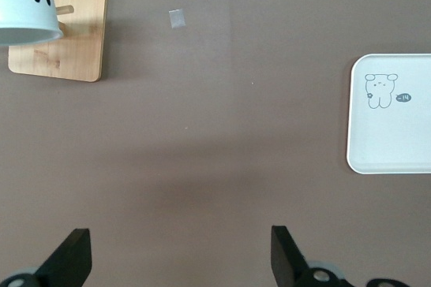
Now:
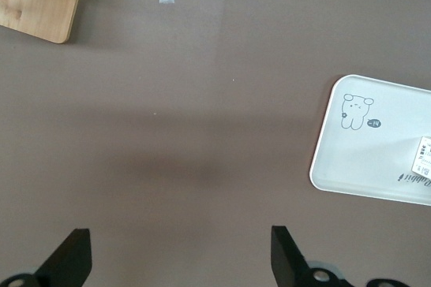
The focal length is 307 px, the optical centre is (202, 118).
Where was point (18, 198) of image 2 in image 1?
[80, 224]
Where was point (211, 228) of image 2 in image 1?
[260, 228]
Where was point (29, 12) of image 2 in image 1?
[65, 60]
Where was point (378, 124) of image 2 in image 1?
[408, 98]
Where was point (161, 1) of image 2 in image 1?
[173, 26]
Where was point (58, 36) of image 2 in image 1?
[92, 75]
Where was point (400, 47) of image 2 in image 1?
[413, 18]
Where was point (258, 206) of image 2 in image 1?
[302, 201]
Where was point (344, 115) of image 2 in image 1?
[370, 95]
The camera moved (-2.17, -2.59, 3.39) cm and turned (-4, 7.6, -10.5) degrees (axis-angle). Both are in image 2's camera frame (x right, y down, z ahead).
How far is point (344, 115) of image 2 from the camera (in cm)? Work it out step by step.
In image 1: (370, 95)
Lens distortion: small
With the camera's turn undone = (370, 95) rotated by (4, -7.6, 10.5) degrees = (324, 101)
Shift in x = 324 - 344 = -20 px
Pixels from centre = 324 - 202 = 122 px
Depth = (focal length · move right - pixels from centre · move ahead) / shift = (307 · (-2.17) - 122 · 3.39) / (-20) = (-666.19 - 413.58) / (-20) = -1079.77 / (-20) = 54.0 cm
